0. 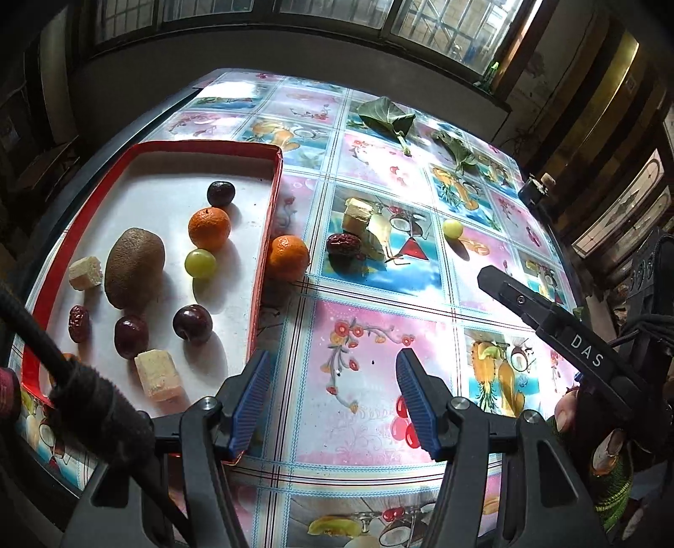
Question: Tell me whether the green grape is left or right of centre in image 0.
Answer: right

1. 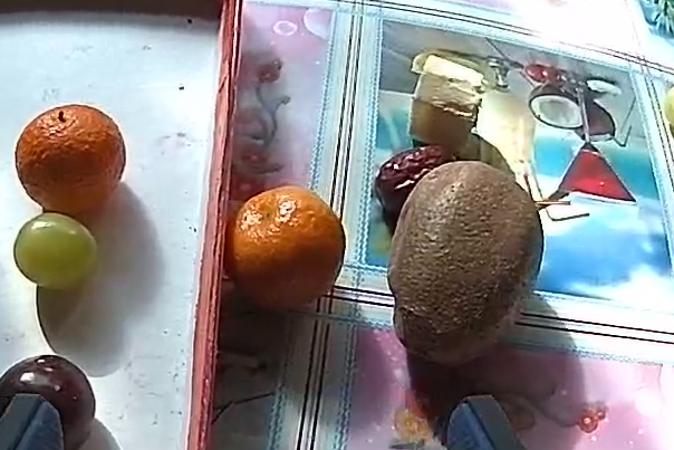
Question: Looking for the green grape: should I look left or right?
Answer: left

